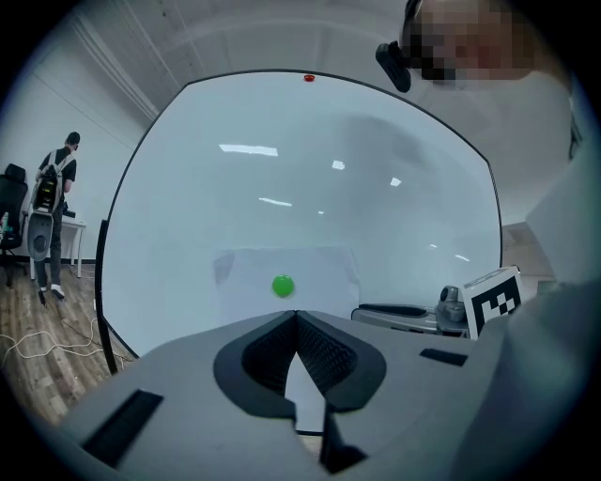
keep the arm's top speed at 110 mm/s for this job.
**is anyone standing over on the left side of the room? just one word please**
yes

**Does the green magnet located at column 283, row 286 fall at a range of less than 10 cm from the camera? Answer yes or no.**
No.

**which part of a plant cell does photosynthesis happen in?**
the chloroplasts

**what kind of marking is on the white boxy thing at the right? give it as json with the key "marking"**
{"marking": "black and white blocky squares"}

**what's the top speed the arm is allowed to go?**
the arm's top speed is 110 mm/s.

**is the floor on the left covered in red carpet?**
no, it looks like wood

